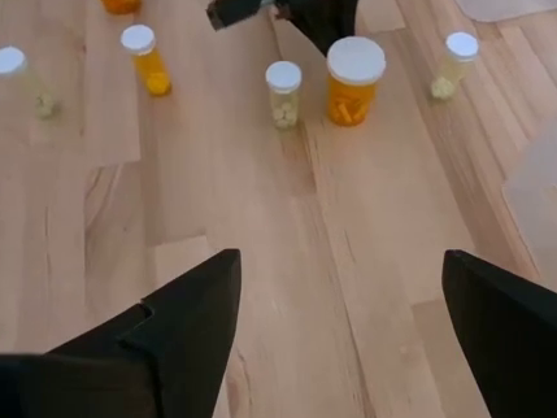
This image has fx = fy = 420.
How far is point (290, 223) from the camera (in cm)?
33.5
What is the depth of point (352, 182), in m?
0.354
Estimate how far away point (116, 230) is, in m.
0.327
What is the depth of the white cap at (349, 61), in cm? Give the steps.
True size ≈ 4.4 cm
Edge pixels: (327, 61), (384, 61)
Apparent size = 384 - 327 = 57 px
Depth = focal length · true size / apparent size = 420 · 4.4 / 57 = 32.4 cm
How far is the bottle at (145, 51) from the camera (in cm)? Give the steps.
True size ≈ 6.4 cm
Edge pixels: (131, 26), (168, 93)
Apparent size = √((168 - 131)² + (93 - 26)²) = 77 px
Depth = focal length · true size / apparent size = 420 · 6.4 / 77 = 34.9 cm
